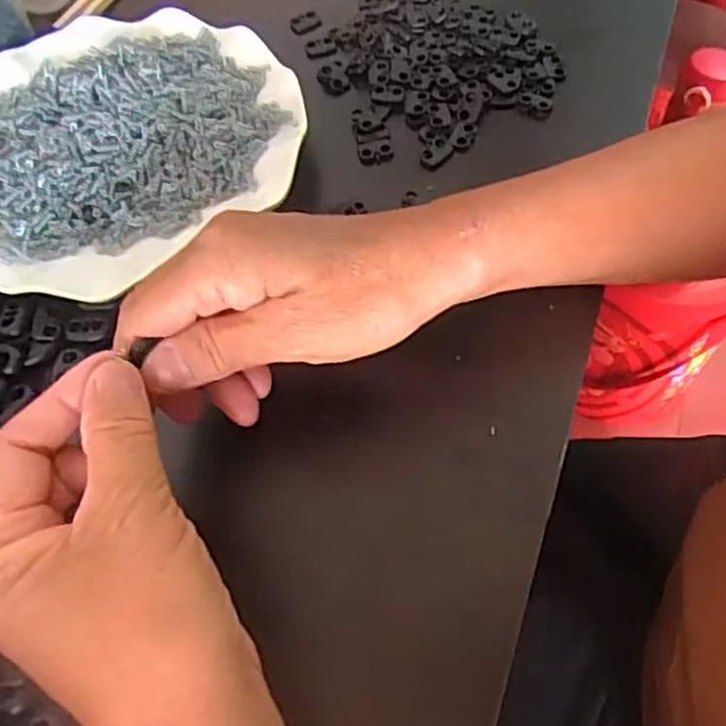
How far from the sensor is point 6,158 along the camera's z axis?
0.370 m

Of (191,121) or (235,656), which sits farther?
(191,121)

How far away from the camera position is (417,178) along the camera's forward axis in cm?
37.2

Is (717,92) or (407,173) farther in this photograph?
(717,92)

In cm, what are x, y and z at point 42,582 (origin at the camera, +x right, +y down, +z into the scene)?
(-8.8, 6.0, 21.6)

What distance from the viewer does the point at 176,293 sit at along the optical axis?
0.840 ft

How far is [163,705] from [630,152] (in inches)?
10.27

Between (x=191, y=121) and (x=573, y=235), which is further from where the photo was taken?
(x=191, y=121)

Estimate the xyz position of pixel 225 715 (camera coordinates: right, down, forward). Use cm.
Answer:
(-3.5, 9.2, 20.4)

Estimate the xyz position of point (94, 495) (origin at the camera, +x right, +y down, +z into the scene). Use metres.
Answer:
(-0.078, 0.037, 0.224)

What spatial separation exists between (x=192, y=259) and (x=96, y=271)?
4.41 inches

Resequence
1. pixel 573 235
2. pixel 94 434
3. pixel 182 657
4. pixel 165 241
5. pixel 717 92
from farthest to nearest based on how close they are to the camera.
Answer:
pixel 717 92
pixel 165 241
pixel 573 235
pixel 94 434
pixel 182 657

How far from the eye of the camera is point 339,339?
255 millimetres

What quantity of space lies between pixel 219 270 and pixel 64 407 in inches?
2.60

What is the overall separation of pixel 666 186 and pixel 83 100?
0.953 ft

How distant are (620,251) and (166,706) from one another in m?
0.221

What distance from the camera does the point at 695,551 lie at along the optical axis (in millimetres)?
362

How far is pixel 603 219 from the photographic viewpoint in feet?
0.905

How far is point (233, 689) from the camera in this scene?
0.210m

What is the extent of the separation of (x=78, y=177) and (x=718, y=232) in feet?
0.991

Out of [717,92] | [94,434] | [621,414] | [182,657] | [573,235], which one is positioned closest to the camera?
[182,657]

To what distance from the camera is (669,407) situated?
3.577 ft

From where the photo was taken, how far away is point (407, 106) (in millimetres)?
388
